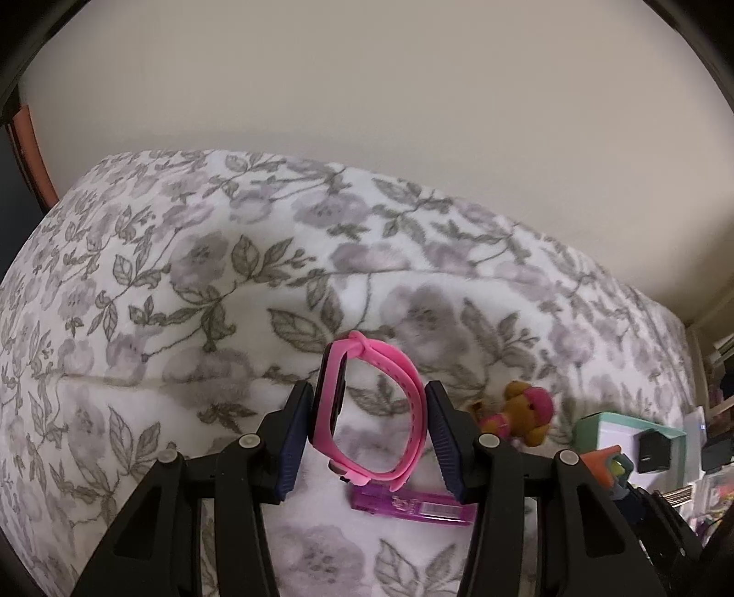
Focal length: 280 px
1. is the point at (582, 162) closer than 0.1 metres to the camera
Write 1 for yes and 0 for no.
0
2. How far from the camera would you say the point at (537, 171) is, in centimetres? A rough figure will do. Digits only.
26
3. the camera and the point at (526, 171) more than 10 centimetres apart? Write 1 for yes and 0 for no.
1
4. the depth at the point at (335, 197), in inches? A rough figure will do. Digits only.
11
